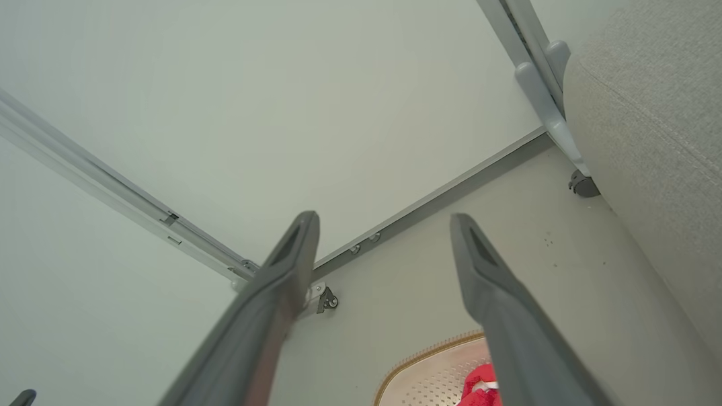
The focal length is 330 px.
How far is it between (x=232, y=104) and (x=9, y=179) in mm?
496

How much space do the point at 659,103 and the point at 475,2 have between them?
0.446 metres

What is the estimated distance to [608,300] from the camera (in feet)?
1.619

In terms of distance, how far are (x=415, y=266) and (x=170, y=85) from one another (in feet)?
2.379

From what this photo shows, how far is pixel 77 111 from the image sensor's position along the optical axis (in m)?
0.802

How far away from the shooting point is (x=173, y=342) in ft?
2.582

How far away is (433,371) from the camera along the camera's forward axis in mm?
502

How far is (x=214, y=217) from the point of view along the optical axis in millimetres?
984

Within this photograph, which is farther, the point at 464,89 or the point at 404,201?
the point at 404,201

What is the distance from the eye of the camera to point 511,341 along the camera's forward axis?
0.069 meters

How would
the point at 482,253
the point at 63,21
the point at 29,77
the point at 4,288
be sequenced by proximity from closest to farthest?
the point at 482,253 < the point at 4,288 < the point at 63,21 < the point at 29,77

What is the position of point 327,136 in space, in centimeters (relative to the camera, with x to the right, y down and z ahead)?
(-8.2, -15.9, 79.4)

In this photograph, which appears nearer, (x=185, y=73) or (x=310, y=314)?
(x=185, y=73)

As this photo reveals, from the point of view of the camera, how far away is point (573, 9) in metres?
0.582

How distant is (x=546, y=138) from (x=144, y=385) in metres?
1.077

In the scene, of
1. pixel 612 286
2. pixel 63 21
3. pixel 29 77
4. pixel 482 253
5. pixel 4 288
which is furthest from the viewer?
pixel 29 77

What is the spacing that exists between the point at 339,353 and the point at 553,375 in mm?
870

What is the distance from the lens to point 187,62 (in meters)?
0.711

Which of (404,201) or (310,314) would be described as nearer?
(404,201)

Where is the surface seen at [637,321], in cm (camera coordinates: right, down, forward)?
(39.4, 17.0, 45.0)

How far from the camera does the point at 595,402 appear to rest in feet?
0.178

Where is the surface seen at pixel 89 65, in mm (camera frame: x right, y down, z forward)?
(-611, -310, 729)

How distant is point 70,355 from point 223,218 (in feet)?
1.494
